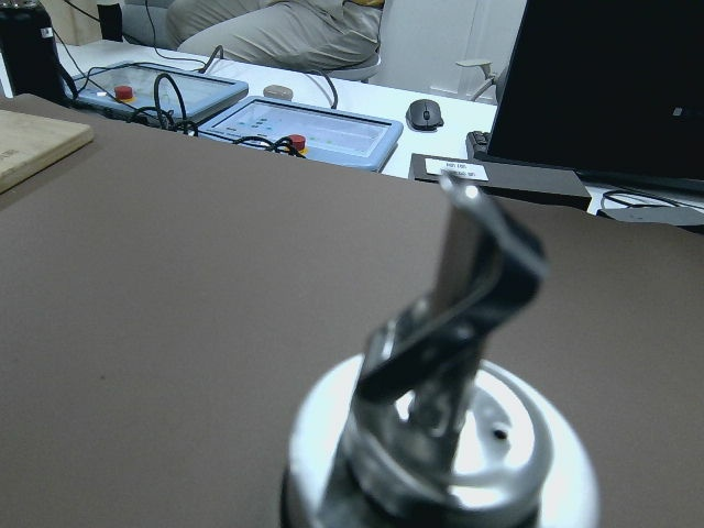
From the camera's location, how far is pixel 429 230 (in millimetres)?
465

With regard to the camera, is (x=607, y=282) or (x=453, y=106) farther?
(x=453, y=106)

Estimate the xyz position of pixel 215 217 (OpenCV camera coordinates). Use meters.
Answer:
(-0.121, -0.040, 0.446)

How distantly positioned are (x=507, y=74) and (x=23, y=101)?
54.6cm

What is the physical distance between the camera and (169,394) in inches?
11.30

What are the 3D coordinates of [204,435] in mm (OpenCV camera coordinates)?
(-79, 91, 268)

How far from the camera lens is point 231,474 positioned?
0.824 ft

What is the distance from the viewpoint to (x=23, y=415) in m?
0.266

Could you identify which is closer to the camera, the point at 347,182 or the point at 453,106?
the point at 347,182

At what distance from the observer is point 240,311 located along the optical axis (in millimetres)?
349

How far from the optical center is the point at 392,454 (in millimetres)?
110

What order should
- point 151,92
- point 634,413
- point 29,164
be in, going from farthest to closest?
1. point 151,92
2. point 29,164
3. point 634,413

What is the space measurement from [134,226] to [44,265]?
7.6 centimetres

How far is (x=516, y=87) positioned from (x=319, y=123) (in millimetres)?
427

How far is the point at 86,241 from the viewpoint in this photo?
39.8 centimetres

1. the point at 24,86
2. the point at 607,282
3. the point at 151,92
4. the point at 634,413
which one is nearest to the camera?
the point at 634,413

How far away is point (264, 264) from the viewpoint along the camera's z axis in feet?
1.302

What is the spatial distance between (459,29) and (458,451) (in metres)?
2.340

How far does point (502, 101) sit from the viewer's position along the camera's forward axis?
51.2cm

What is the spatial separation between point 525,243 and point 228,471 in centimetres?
23.1

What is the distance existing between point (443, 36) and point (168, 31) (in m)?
1.178

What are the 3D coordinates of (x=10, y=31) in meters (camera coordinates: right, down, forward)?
(-0.451, -0.304, 0.664)
